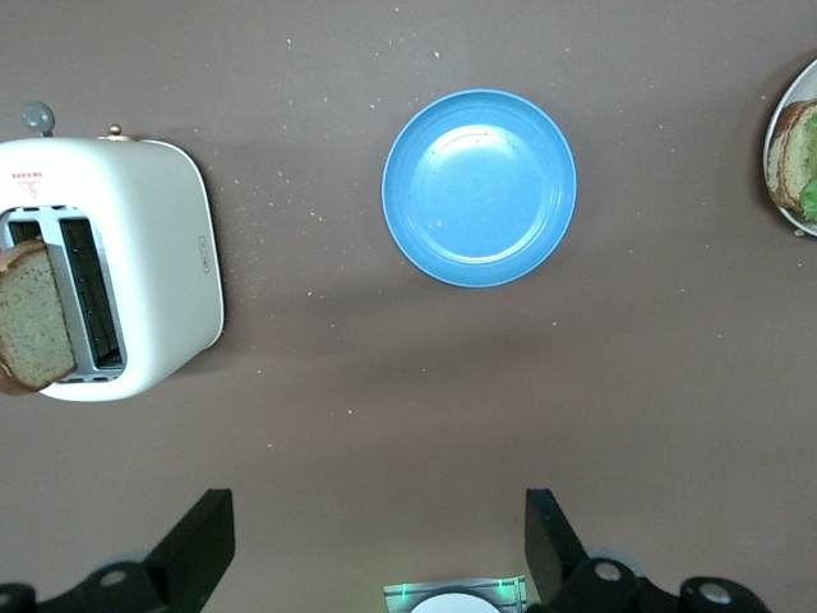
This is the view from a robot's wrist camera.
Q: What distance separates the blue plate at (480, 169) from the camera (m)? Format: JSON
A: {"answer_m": 0.516}
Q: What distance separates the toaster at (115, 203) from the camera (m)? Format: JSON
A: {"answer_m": 0.388}
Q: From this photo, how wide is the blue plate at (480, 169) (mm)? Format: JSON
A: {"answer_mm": 199}
